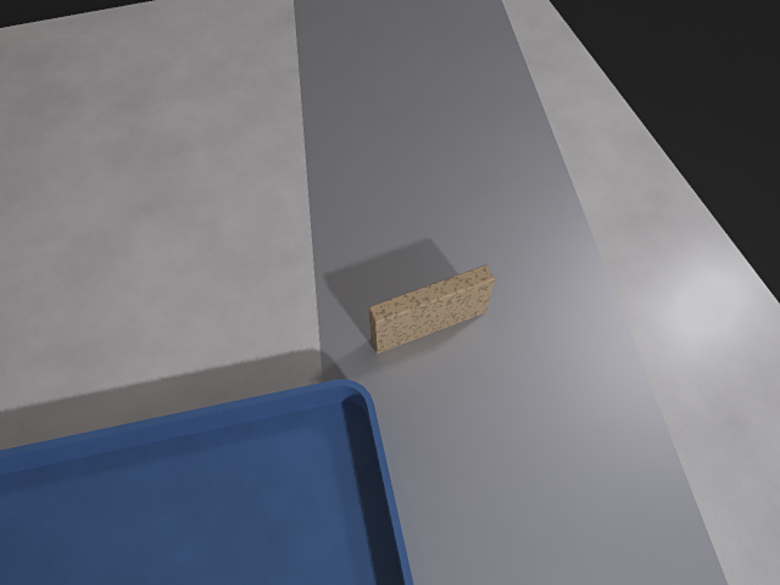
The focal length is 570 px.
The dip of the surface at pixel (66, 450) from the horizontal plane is 89 deg.
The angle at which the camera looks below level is 59 deg.
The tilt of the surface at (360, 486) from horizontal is 0 deg.
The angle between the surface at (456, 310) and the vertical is 0 deg.
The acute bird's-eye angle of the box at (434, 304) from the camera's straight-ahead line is 68 deg.
